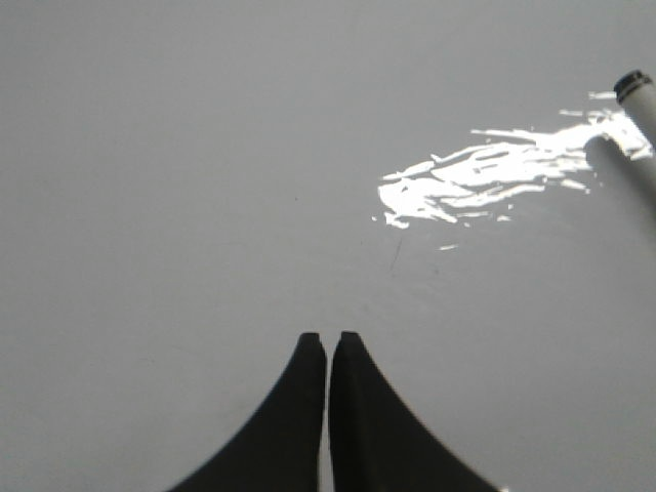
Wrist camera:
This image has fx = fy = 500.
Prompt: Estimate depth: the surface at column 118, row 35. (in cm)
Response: 34 centimeters

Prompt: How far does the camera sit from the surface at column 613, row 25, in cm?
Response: 27 centimeters

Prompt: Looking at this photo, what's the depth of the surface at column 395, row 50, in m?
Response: 0.29 meters

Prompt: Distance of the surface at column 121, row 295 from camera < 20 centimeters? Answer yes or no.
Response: no

